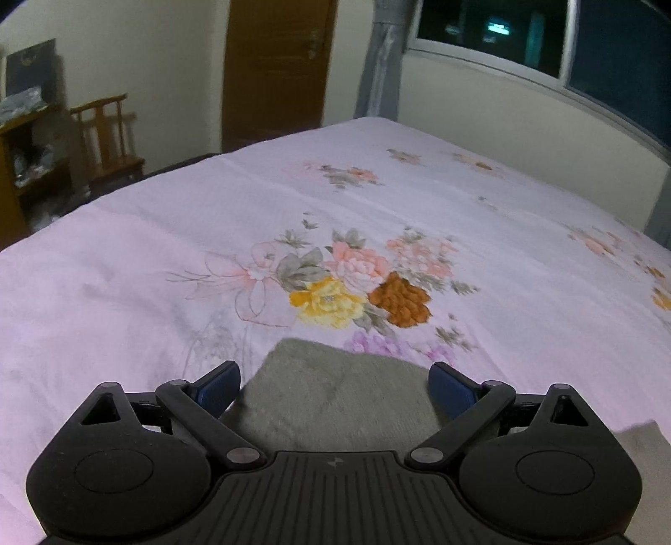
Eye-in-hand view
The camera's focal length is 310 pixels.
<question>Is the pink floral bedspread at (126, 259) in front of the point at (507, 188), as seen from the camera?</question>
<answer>Yes</answer>
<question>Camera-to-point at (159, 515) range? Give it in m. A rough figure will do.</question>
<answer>Looking through the camera, the point at (159, 515) is about 0.04 m away.</answer>
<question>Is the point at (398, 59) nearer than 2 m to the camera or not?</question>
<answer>Yes</answer>
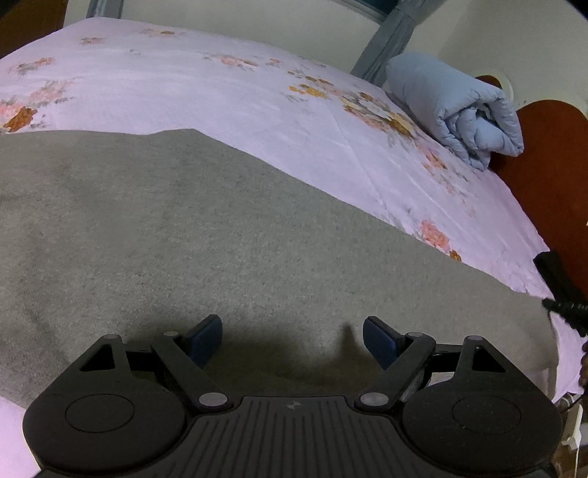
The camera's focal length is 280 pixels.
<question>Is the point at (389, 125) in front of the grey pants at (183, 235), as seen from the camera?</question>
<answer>No</answer>
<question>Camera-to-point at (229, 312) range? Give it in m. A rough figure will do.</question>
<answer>Looking through the camera, the point at (229, 312) is about 0.16 m away.</answer>
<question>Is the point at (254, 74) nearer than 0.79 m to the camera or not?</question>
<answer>Yes</answer>
